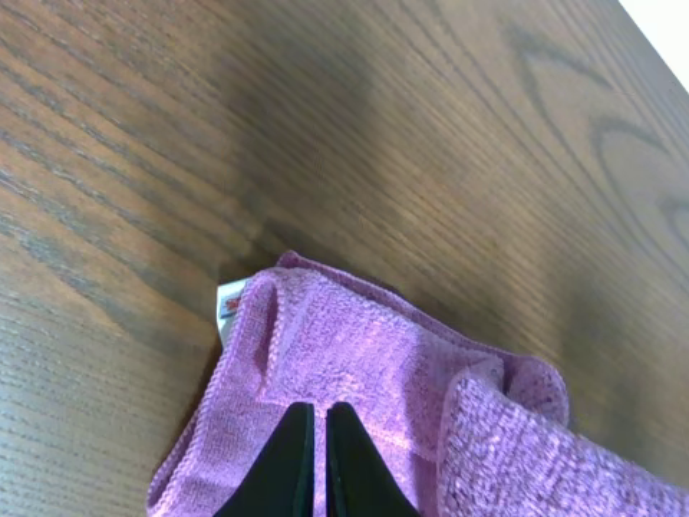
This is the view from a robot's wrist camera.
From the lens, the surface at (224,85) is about 19.9 cm away.
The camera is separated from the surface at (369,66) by 23.8 cm.
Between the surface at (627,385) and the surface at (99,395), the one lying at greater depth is the surface at (627,385).
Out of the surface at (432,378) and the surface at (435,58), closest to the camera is the surface at (432,378).
